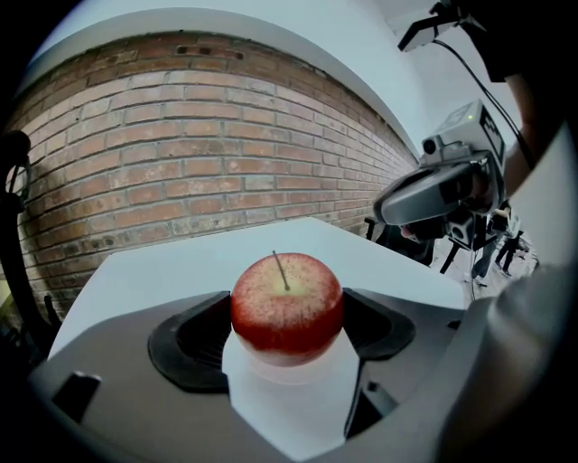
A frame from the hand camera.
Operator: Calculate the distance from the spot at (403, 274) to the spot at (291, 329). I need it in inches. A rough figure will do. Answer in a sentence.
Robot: The actual distance between the spot at (403, 274) and the spot at (291, 329) is close to 12 inches.
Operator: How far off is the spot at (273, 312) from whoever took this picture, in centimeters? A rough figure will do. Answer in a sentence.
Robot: The distance from the camera to the spot at (273, 312) is 7 centimeters.
